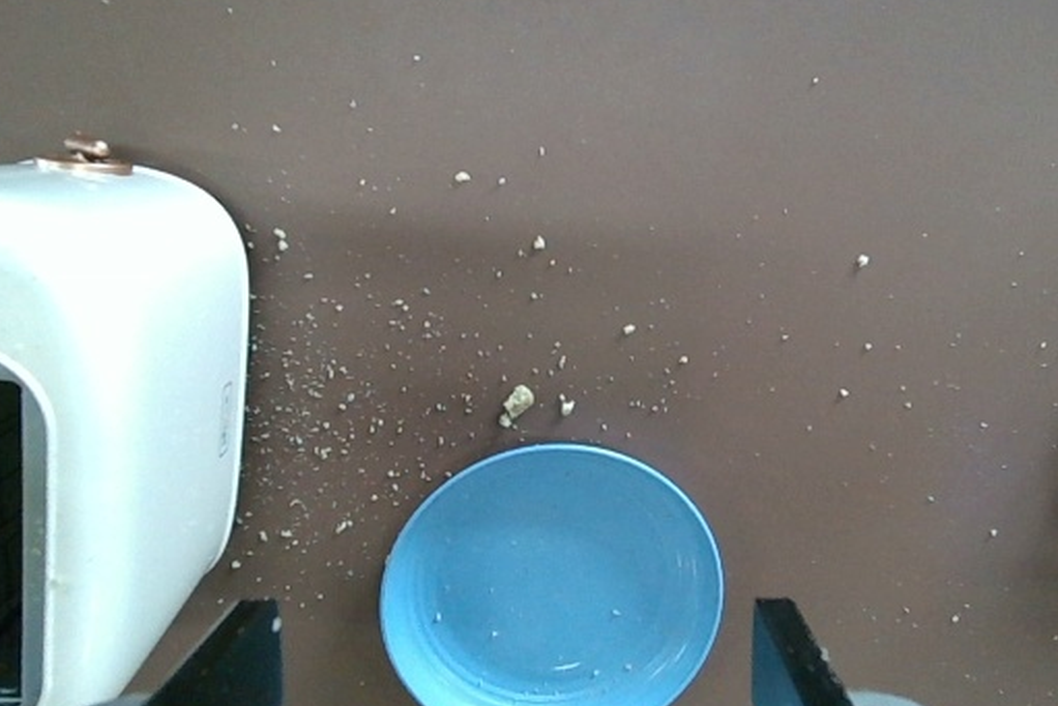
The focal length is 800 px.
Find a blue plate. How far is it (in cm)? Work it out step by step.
Position in the image: (551, 624)
Edges: (379, 598), (723, 598)
Apparent span = 723 - 379 = 344 px
Physical span: about 19.7 cm
Distance = focal length * physical span / apparent span = 800 * 19.7 / 344 = 45.8 cm
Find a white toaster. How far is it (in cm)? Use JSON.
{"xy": [67, 429], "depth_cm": 27.0}
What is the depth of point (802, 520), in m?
0.490
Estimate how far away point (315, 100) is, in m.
0.409
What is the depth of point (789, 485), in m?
0.484
